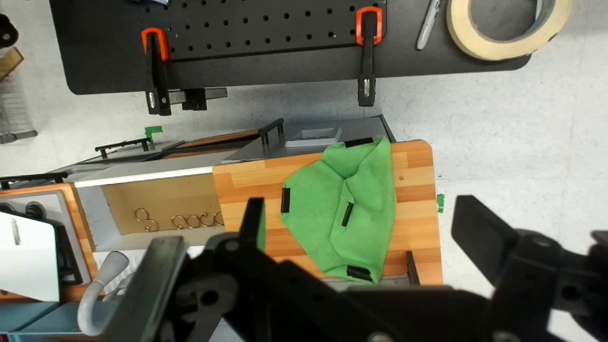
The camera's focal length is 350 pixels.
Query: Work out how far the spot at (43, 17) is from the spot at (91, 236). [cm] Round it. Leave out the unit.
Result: 97
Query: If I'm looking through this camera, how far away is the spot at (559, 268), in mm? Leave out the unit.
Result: 101
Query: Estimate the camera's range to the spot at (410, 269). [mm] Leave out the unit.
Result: 613
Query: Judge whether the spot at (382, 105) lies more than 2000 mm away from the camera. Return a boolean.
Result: false
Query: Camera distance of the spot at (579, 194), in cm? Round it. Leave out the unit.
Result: 114
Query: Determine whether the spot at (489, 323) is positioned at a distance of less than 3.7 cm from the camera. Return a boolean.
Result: false
